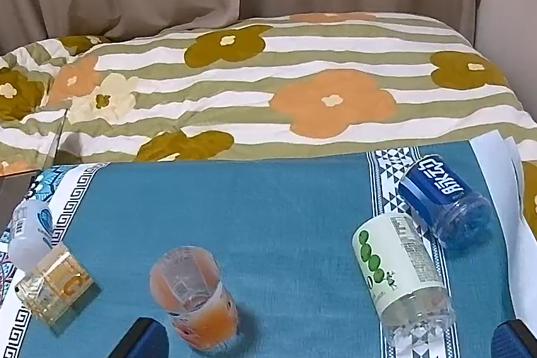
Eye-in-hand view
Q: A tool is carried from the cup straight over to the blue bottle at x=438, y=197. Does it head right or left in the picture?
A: right
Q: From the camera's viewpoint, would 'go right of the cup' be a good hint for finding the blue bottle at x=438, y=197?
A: yes
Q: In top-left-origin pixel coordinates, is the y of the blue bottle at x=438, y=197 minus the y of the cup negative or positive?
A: negative
